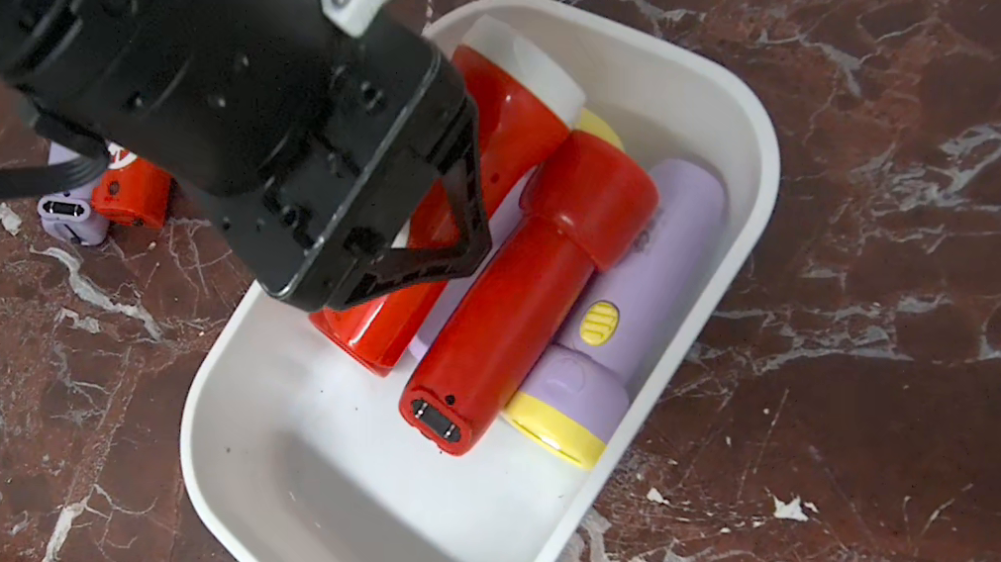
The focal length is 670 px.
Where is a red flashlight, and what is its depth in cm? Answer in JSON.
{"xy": [588, 200], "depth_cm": 24.6}
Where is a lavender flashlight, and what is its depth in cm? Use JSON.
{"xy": [568, 407], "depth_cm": 25.7}
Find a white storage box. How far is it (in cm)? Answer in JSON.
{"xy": [403, 546], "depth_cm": 30.9}
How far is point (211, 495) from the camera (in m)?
0.279
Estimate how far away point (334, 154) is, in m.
0.162
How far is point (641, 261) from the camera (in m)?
0.263
